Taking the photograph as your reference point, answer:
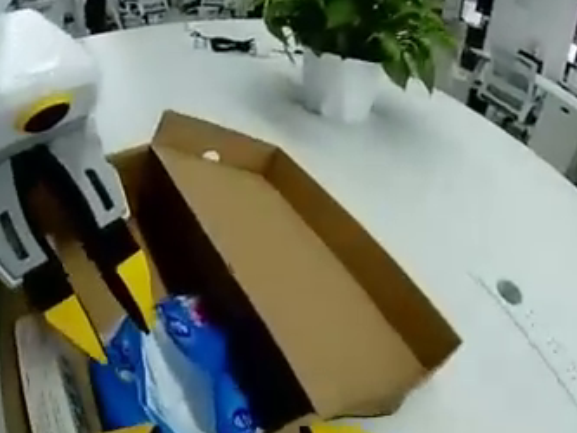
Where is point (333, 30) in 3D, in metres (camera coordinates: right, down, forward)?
(0.083, -0.308, 0.547)

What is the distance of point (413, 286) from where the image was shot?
29.7cm

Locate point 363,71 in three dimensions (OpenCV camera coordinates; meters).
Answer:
(0.136, -0.255, 0.600)

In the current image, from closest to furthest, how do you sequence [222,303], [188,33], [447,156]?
1. [222,303]
2. [447,156]
3. [188,33]

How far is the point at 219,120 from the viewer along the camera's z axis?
610 mm

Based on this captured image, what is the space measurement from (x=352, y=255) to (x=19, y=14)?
317 mm

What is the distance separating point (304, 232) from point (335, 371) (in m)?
0.180

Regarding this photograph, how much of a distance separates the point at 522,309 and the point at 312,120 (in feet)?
1.523

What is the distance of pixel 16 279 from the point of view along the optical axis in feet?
0.472

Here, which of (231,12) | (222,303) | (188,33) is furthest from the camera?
(231,12)

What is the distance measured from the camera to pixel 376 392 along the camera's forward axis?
20.3 cm

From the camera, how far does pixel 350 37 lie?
0.549 meters

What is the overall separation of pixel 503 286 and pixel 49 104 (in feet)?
1.520

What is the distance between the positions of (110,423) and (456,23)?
623.7 centimetres

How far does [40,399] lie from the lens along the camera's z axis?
0.156 meters

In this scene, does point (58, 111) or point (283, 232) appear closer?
point (58, 111)

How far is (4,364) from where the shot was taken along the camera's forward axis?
0.150 m

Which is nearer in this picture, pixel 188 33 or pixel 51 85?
pixel 51 85

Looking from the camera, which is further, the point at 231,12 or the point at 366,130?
the point at 231,12

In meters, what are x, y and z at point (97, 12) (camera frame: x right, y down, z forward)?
(-1.321, -1.597, 2.163)

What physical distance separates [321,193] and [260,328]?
0.675 feet

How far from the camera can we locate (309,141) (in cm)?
58.4

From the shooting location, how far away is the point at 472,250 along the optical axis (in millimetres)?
428
